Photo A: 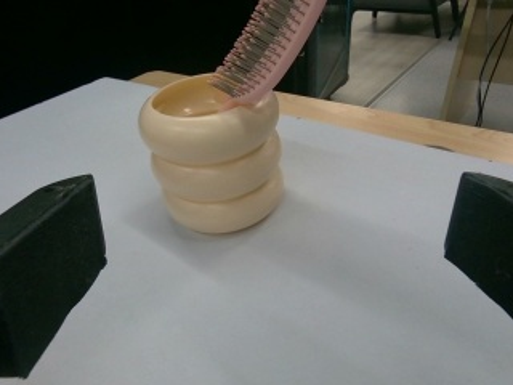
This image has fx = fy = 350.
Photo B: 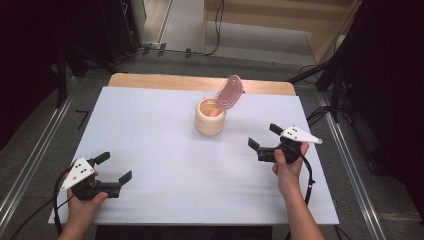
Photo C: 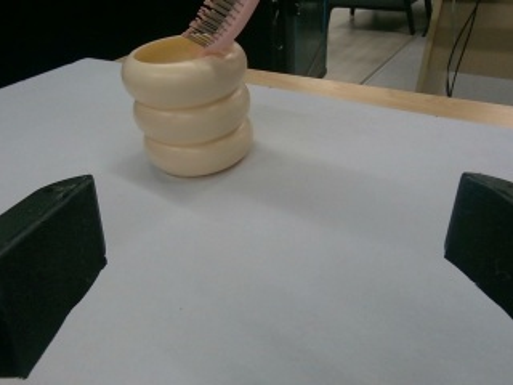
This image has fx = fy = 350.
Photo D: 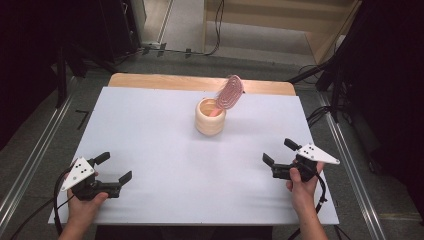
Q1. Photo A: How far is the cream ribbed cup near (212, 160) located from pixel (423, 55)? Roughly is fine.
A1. They're about 2.9 m apart.

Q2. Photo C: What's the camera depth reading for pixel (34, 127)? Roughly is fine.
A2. Roughly 0.4 m.

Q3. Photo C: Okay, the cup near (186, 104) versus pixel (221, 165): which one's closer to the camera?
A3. The closer one is the cup near (186, 104).

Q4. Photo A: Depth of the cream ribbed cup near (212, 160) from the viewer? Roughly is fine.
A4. That's 0.2 m.

